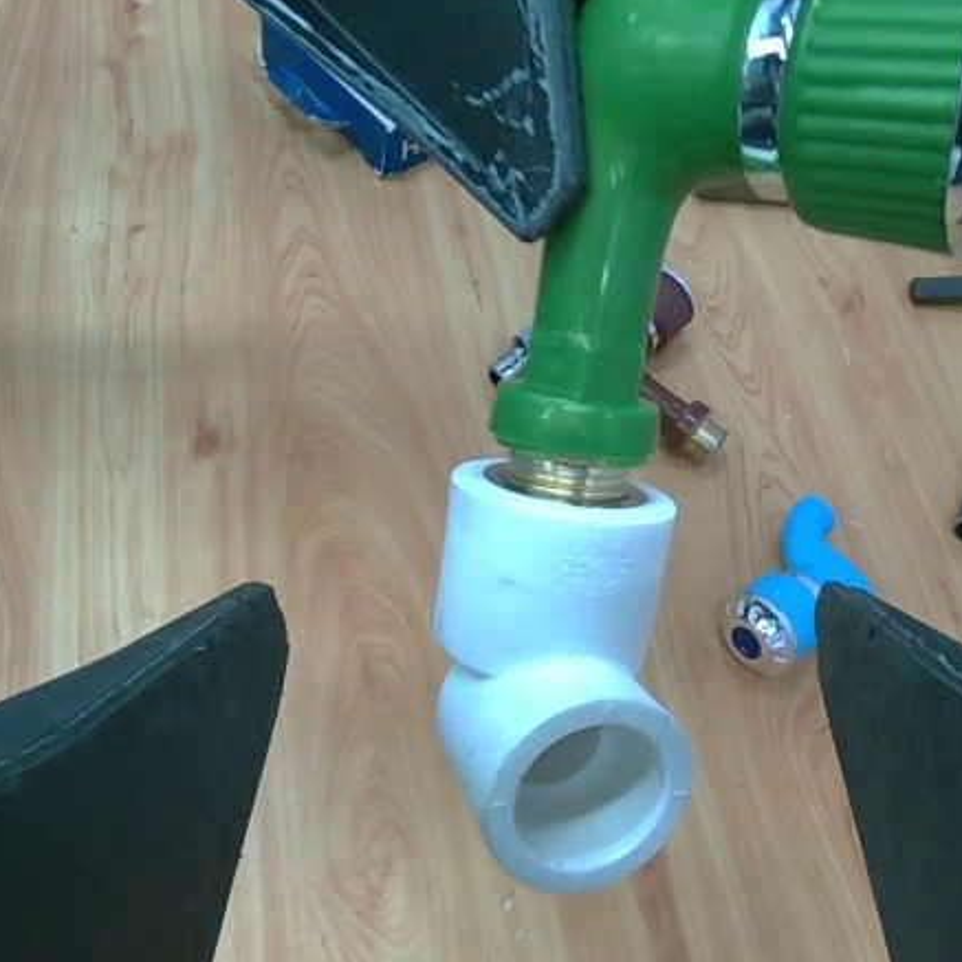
Straight-line from the fingertips, is the blue box @ (390, 164) further than 9 inches away?
Yes

Of the two objects the white elbow fitting @ (564, 742) and the blue faucet @ (764, 621), which is at the greater distance from the gripper's fingertips?
The blue faucet

